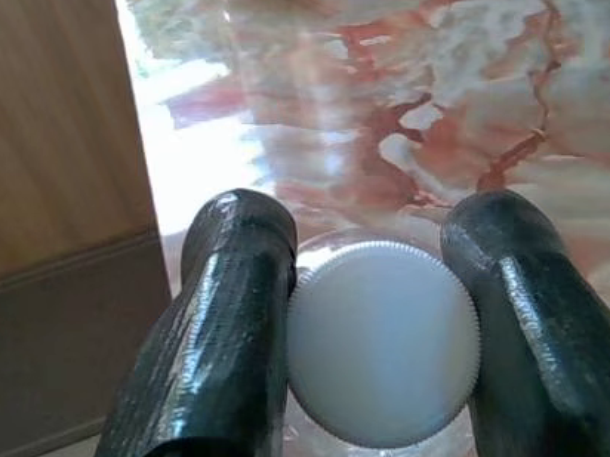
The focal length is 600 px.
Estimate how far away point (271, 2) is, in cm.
52.7
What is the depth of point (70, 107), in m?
1.11
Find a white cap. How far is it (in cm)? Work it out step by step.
Pixel: (381, 318)
Edge pixels: (383, 241), (383, 447)
Span in the image = 447 - 241 = 206 px
True span: about 2.7 cm
Depth = focal length * true span / span in the image = 600 * 2.7 / 206 = 7.9 cm
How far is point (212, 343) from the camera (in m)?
0.06
